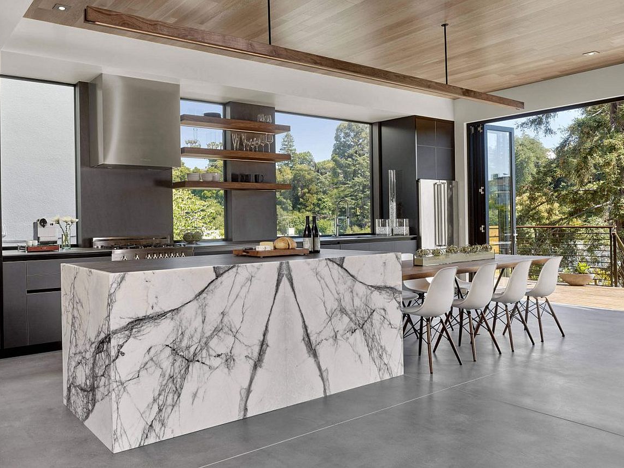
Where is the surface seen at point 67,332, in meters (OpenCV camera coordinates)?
(-1.50, 0.60, 3.17)

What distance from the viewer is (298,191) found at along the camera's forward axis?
23.6ft

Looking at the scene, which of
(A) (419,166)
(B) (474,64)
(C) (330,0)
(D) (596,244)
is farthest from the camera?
(D) (596,244)

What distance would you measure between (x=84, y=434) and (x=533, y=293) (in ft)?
12.7

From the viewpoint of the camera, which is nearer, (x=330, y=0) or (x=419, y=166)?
(x=330, y=0)

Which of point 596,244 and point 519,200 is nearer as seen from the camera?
point 596,244

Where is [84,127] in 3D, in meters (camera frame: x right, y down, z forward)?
(-2.35, -1.10, 5.34)

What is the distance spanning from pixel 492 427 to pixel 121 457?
1.91m

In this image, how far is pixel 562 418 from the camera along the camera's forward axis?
2901 mm

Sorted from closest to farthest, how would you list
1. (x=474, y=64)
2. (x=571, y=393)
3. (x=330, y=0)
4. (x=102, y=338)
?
(x=102, y=338)
(x=571, y=393)
(x=330, y=0)
(x=474, y=64)

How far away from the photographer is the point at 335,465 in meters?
2.37

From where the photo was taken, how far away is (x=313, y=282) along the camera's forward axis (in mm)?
3254

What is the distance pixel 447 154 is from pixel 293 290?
18.0 feet

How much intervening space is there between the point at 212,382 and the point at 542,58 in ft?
16.7

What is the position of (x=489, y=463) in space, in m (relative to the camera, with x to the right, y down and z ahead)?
(0.80, 1.04, 2.36)

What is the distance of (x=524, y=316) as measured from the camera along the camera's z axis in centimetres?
579

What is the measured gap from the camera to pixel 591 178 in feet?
33.9

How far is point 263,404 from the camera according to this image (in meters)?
3.05

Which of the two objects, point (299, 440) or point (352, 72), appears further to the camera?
point (352, 72)

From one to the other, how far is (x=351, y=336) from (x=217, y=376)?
0.99m

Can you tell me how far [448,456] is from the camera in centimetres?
244

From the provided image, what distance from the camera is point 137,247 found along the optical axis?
206 inches

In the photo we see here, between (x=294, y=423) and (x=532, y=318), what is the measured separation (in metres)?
3.76
